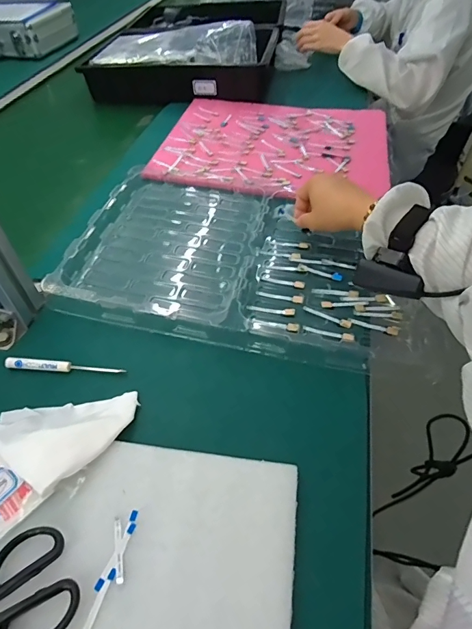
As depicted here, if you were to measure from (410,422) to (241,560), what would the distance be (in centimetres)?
37.3

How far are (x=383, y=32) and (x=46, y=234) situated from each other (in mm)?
1215

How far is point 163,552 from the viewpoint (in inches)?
12.27

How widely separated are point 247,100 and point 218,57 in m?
0.12

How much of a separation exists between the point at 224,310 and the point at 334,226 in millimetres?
173

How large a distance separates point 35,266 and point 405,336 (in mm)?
521

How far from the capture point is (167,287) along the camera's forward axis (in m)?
0.49

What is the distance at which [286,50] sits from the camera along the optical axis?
1.00m

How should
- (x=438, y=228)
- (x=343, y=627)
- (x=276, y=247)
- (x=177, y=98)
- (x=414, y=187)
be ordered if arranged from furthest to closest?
1. (x=177, y=98)
2. (x=276, y=247)
3. (x=414, y=187)
4. (x=438, y=228)
5. (x=343, y=627)

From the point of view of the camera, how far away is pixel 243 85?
85.1 cm

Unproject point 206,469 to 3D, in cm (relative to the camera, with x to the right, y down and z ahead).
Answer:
(-2.6, 13.8, 34.8)

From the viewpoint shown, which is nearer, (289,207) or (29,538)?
(29,538)

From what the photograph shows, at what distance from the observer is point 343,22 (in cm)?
114.7

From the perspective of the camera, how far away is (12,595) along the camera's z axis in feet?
0.94

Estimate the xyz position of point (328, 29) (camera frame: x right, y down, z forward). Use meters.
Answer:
(0.223, -0.685, 0.937)

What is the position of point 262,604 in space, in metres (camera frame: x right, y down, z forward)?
(0.020, 0.217, 0.292)

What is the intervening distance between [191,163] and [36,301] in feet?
1.20

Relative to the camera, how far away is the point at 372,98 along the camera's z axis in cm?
96.6

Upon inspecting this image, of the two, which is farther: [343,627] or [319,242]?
[319,242]

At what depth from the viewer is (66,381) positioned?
0.42m

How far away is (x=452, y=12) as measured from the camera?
84.9cm

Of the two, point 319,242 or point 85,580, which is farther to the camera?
point 319,242

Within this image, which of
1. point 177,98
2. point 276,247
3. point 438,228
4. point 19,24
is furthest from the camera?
point 19,24
